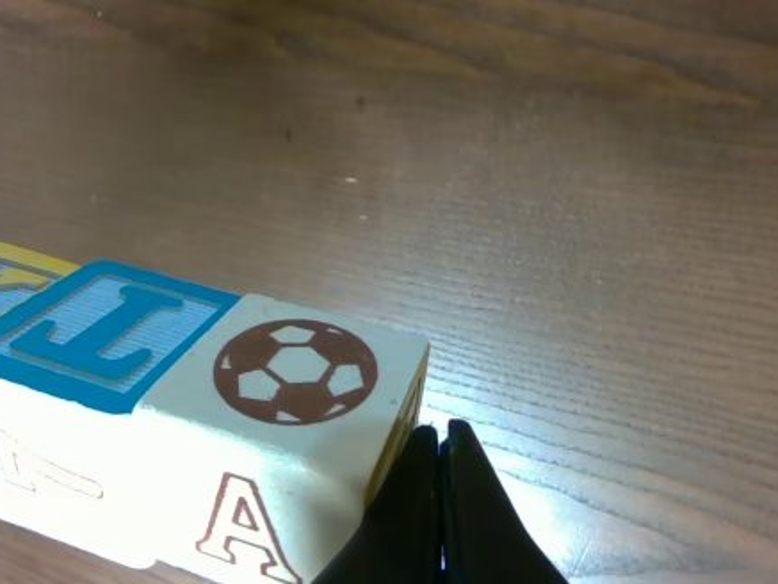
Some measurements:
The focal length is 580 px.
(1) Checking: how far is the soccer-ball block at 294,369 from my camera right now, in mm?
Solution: ~87 millimeters
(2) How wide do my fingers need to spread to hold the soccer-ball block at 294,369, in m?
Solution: ~0.023 meters
